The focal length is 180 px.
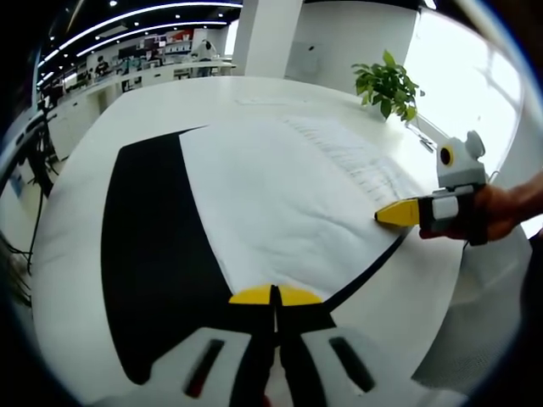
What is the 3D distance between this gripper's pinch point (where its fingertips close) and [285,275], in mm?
14

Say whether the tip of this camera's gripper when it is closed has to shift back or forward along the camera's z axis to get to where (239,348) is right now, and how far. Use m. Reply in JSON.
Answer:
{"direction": "back", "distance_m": 0.070}

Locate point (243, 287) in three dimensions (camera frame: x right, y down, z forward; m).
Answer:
(-0.021, 0.060, 0.117)

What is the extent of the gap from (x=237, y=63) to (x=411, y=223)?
3.151 metres

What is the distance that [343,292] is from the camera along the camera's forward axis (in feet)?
0.417

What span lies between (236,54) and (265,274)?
3.231 m

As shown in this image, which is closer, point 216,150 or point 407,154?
point 216,150

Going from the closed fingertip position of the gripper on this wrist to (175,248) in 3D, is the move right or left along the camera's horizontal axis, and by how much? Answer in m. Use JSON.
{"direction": "left", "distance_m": 0.085}

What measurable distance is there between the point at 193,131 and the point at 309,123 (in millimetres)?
232

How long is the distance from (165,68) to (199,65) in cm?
44.5

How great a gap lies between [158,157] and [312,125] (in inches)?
11.46

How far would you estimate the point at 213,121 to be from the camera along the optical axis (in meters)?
0.300

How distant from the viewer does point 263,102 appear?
0.442 metres

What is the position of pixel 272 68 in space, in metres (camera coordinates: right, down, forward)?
(-0.016, -2.193, 2.284)

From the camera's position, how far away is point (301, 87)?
0.790 m

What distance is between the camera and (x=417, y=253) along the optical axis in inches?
6.61

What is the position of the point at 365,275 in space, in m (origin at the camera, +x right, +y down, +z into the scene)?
(0.084, 0.067, 0.140)

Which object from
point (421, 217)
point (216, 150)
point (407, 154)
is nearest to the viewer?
point (421, 217)

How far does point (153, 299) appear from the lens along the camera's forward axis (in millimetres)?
95

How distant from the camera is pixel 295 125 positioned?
0.322 m

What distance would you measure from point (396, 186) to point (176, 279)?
318 mm

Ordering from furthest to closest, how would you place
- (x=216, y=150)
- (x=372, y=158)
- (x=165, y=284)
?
(x=372, y=158)
(x=216, y=150)
(x=165, y=284)

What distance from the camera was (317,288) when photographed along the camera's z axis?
4.89 inches

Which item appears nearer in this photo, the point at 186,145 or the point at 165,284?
the point at 165,284

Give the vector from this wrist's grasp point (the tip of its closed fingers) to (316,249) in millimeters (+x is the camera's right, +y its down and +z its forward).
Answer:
(33, -19, 32)

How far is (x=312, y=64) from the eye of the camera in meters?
2.389

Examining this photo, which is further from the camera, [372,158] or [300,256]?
[372,158]
